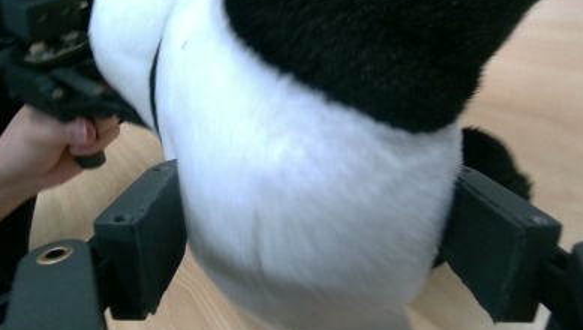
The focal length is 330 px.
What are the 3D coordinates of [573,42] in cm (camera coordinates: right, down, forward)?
(22.8, -9.9, 26.8)

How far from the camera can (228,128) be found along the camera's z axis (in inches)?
3.50

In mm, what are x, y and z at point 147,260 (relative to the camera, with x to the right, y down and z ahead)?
(-31, 20, 69)

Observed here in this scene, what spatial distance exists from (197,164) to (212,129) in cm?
1.1

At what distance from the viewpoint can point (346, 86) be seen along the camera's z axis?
7.6 centimetres

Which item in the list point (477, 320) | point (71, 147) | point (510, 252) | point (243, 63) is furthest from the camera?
point (71, 147)

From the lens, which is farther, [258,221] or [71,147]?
[71,147]

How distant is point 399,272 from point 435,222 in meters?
0.022

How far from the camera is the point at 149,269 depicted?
0.069m

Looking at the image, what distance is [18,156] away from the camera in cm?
25.5

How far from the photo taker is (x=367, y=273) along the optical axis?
0.089 metres

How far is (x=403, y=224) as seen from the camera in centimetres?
8.6

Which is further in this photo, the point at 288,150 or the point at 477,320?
the point at 477,320

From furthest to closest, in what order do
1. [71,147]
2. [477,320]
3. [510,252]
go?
[71,147] → [477,320] → [510,252]

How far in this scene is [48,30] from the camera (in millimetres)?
203

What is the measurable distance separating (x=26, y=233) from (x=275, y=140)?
457 millimetres

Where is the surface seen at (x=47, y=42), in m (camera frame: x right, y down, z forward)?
(-0.163, -0.082, 0.209)

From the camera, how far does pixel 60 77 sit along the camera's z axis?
0.200m

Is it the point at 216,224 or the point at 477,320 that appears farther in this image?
the point at 477,320

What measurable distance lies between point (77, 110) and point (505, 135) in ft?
0.953

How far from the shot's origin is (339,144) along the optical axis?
7.9cm
